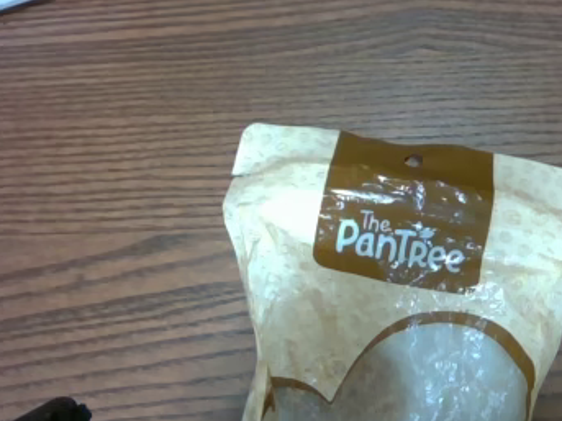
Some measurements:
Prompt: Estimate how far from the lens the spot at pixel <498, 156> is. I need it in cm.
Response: ~22.1 cm

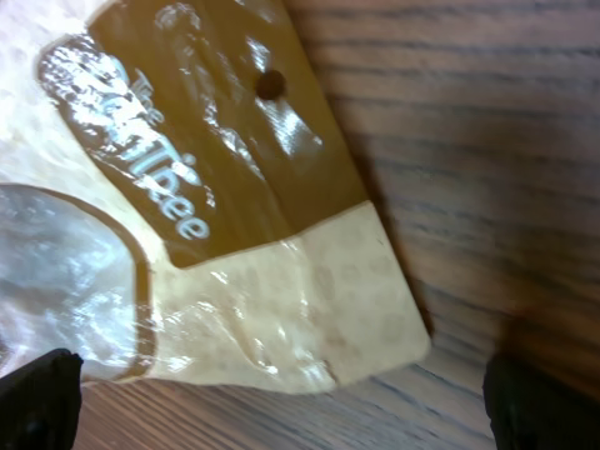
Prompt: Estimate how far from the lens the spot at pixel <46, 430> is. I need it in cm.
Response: ~8.2 cm

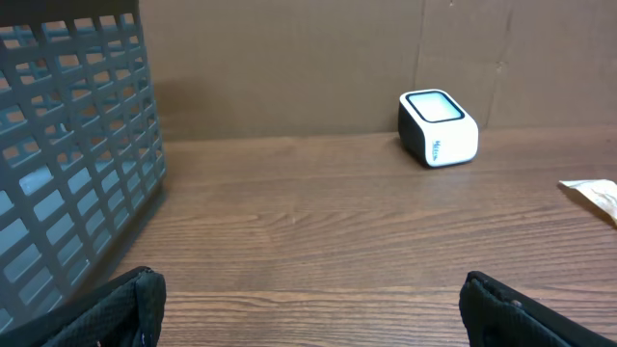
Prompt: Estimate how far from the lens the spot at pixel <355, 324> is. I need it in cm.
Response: ~26.6 cm

